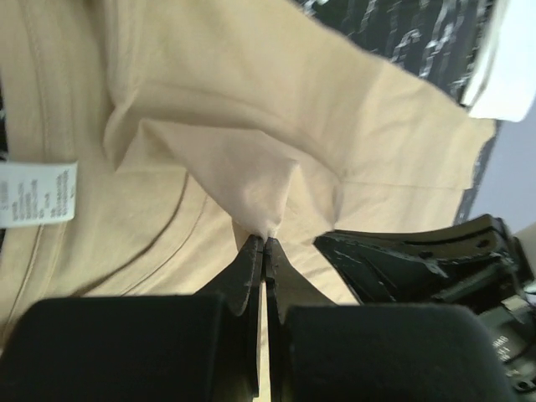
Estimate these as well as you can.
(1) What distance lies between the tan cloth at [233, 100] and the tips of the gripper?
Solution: around 108mm
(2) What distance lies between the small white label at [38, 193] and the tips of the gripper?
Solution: around 106mm
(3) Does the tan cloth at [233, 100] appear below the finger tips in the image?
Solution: no
